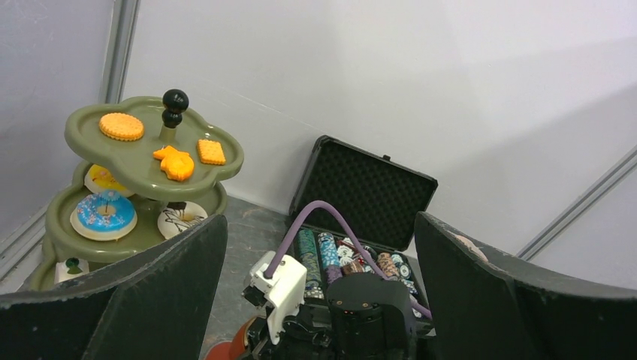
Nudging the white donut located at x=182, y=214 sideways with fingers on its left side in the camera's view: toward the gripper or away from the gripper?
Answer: toward the gripper
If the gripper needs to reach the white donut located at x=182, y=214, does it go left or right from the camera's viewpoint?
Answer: left
